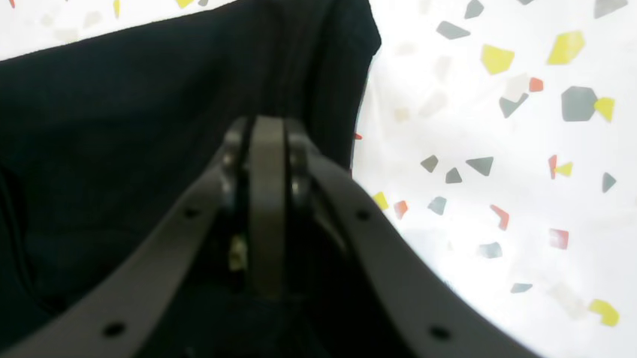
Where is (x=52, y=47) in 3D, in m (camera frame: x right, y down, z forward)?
(-0.130, -0.064, 0.189)

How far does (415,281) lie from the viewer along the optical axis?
0.228 ft

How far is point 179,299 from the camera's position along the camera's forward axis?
0.07m

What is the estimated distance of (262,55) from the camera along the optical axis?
17.1 cm

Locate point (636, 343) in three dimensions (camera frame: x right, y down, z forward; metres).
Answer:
(0.129, 0.067, 0.180)

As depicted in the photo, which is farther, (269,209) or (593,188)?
(593,188)

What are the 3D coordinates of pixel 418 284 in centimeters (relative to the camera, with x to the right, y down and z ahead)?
(1.6, 1.7, 6.9)

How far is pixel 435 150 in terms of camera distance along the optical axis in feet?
0.60

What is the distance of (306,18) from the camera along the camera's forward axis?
17.0 centimetres

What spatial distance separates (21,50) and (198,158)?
0.376ft

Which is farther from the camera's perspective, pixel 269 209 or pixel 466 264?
pixel 466 264

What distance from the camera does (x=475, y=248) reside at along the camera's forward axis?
184 millimetres

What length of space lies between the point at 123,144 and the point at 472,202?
156 millimetres

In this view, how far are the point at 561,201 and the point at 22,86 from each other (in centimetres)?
24.3

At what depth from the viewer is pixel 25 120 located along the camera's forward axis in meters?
0.18

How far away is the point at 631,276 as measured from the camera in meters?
0.18

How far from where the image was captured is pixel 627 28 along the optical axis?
0.17 m

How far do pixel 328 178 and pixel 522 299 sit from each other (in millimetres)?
130

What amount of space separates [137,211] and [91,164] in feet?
0.10

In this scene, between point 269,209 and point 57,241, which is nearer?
point 269,209

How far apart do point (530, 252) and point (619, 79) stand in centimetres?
7.5
